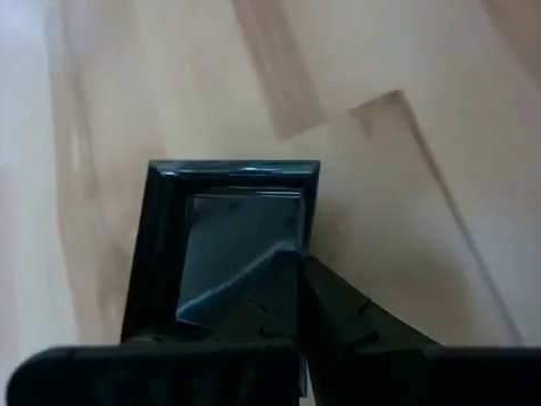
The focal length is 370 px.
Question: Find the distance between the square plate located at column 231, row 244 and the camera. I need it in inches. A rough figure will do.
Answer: Approx. 5 in.

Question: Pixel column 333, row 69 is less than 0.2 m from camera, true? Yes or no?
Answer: Yes.

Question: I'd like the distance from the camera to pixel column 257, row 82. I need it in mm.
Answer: Approx. 141 mm.

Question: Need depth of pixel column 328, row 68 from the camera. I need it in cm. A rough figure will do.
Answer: Approx. 13 cm.

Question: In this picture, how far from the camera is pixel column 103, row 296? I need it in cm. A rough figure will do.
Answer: Approx. 14 cm.

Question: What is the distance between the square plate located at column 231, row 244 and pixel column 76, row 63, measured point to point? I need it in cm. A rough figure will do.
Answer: Approx. 13 cm.

